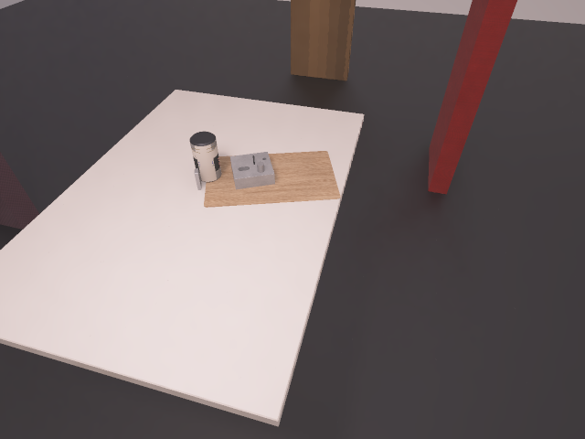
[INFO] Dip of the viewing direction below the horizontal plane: 44°
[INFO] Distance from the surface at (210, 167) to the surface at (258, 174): 13 centimeters
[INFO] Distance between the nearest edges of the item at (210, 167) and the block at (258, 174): 3 centimeters
